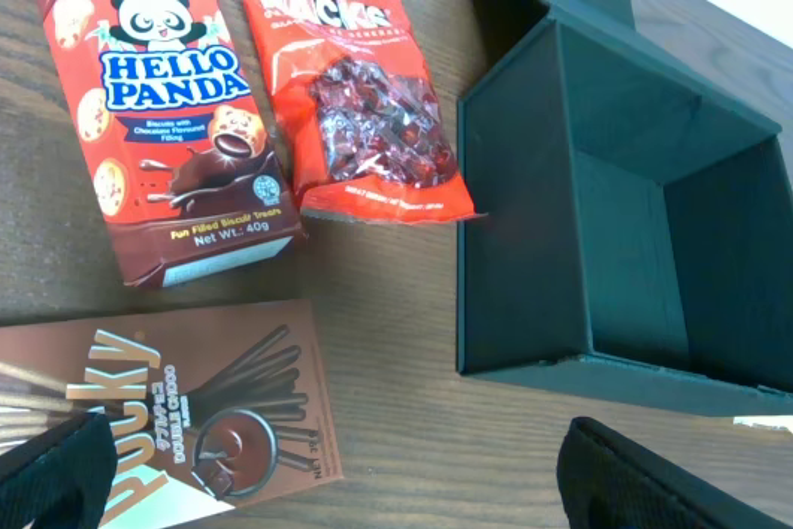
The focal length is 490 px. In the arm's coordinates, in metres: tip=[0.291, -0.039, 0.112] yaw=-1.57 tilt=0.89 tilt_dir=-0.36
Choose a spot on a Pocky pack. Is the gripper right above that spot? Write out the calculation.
Pocky pack: pixel (202, 378)
Spot straight below the gripper: (223, 443)
Error right in the picture ≈ -0.010 m
Error up in the picture ≈ 0.023 m
Picture right, in the arm's axes = (cos(yaw), sin(yaw)) = (cos(-1.57), sin(-1.57)) = (0.001, -1.000)
Picture up, in the arm's axes = (-sin(yaw), cos(yaw)) = (1.000, 0.001)
Move = error right × picture right + error up × picture up = -0.010 × (0.001, -1.000) + 0.023 × (1.000, 0.001) = (0.023, 0.010) m
Target = tip + move = (0.291, -0.039) + (0.023, 0.010) = (0.314, -0.029) m
Length of the move = √(0.023² + 0.010²) = 0.025 m
Lined up (within 0.02 m)? 0.025 ≥ 0.02, so no
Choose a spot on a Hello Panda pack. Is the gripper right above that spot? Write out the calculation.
Hello Panda pack: pixel (196, 199)
Spot straight below the gripper: (223, 443)
Error right in the picture ≈ -0.022 m
Error up in the picture ≈ 0.088 m
Picture right, in the arm's axes = (cos(yaw), sin(yaw)) = (cos(-1.57), sin(-1.57)) = (0.001, -1.000)
Picture up, in the arm's axes = (-sin(yaw), cos(yaw)) = (1.000, 0.001)
Move = error right × picture right + error up × picture up = -0.022 × (0.001, -1.000) + 0.088 × (1.000, 0.001) = (0.088, 0.022) m
Target = tip + move = (0.291, -0.039) + (0.088, 0.022) = (0.379, -0.017) m
Length of the move = √(0.088² + 0.022²) = 0.091 m
Lined up (within 0.02 m)? 0.091 ≥ 0.02, so no
